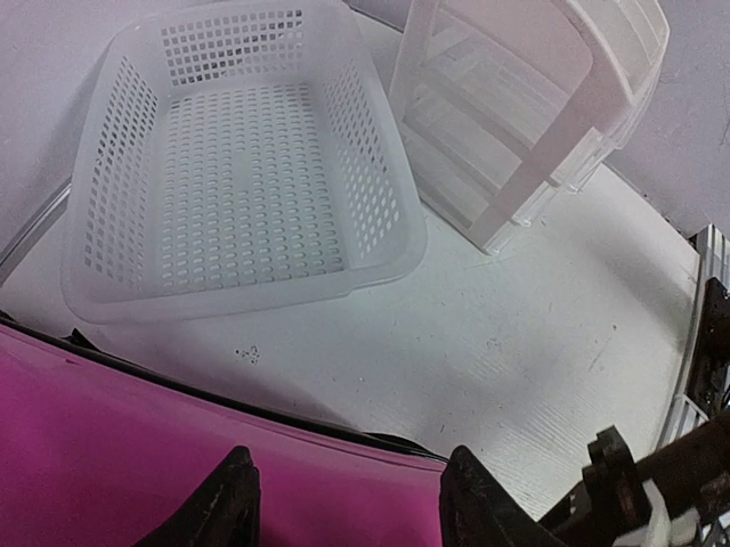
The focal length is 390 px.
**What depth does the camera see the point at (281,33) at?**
Depth: 38.9 centimetres.

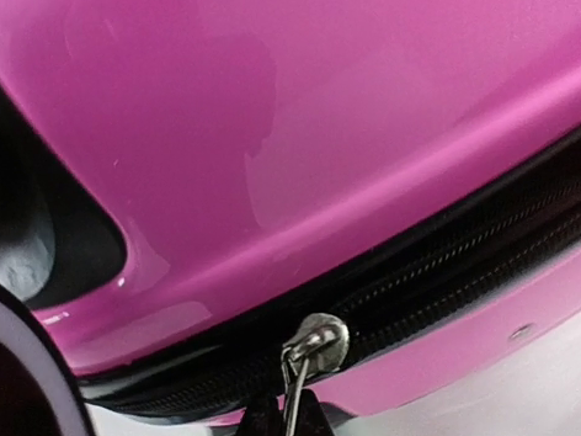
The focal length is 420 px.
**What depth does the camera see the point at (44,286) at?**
Depth: 7.7 centimetres.

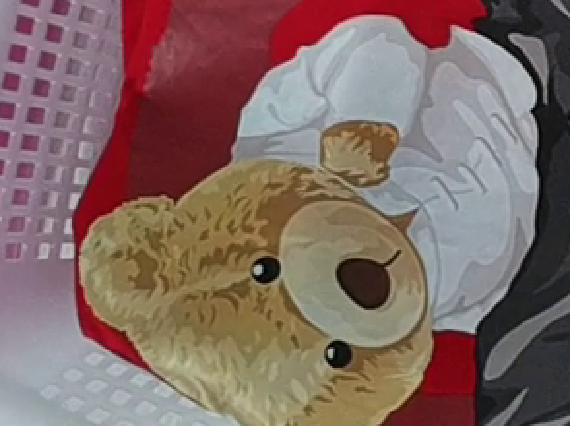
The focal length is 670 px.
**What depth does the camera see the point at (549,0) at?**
Depth: 19.9 centimetres.

